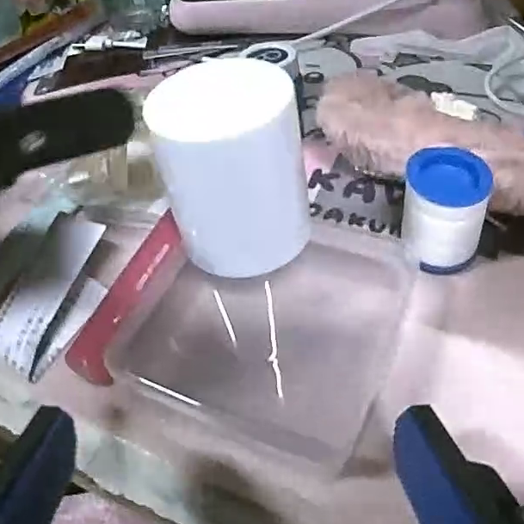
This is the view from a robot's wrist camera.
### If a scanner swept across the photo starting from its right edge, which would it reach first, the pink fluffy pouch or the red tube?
the pink fluffy pouch

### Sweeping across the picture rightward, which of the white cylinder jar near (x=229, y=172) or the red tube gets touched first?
the red tube

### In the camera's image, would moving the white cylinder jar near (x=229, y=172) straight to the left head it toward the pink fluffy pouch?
no

